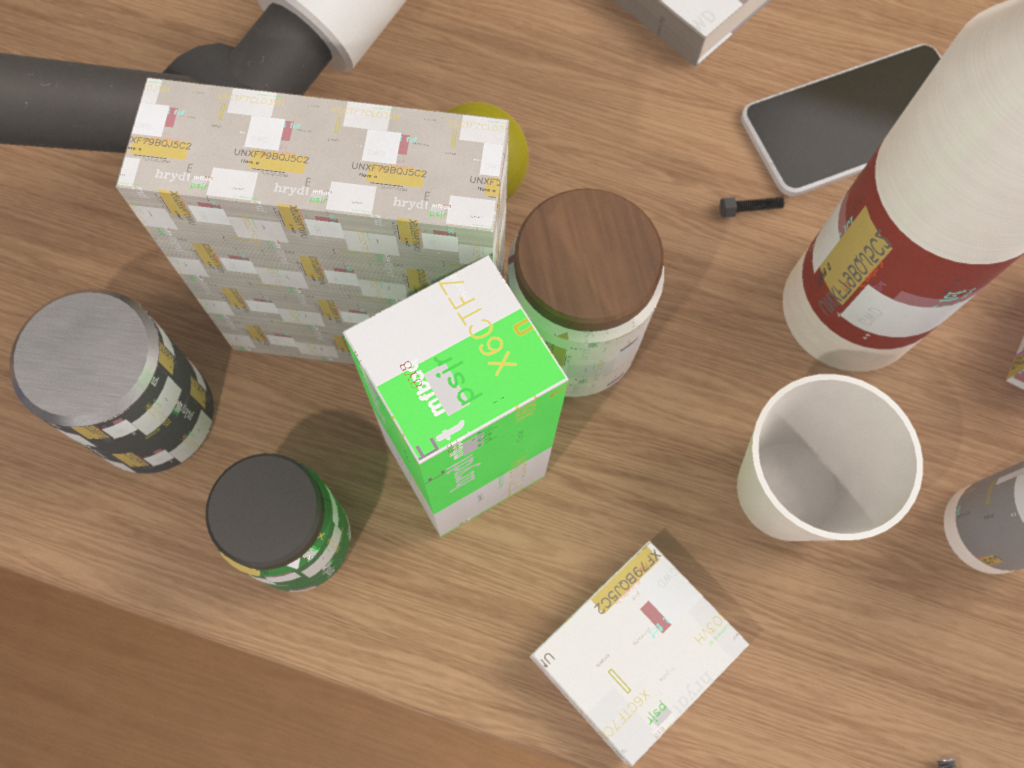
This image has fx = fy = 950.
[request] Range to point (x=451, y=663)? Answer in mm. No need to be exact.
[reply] about 537 millimeters
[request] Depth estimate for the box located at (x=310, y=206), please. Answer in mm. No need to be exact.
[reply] about 404 millimeters
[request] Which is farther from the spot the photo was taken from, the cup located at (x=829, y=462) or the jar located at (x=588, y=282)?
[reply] the cup
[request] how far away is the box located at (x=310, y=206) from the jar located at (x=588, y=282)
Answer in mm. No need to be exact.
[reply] about 150 millimeters
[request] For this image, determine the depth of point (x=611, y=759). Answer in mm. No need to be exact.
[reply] about 523 millimeters
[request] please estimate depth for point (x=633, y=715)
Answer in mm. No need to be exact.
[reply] about 503 millimeters
